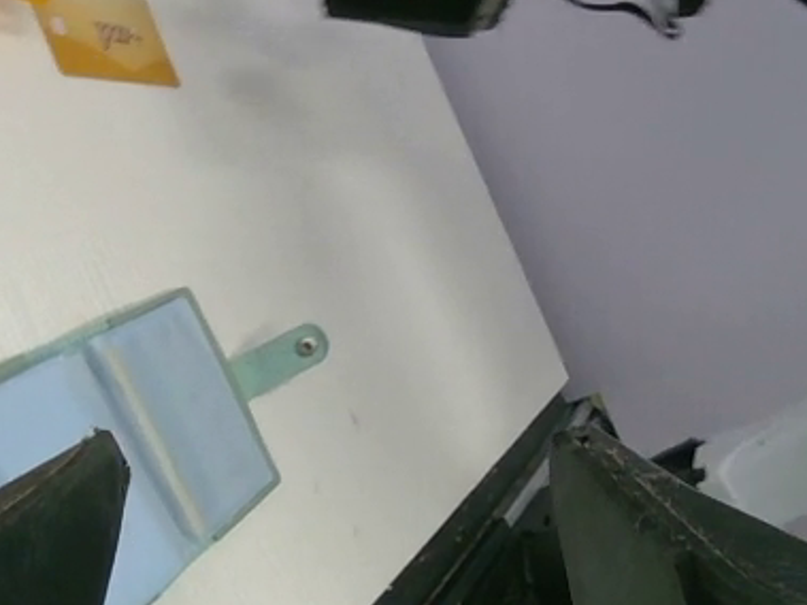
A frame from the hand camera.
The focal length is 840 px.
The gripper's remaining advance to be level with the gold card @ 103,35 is 298 mm.
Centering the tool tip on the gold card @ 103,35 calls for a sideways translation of 129 mm left.
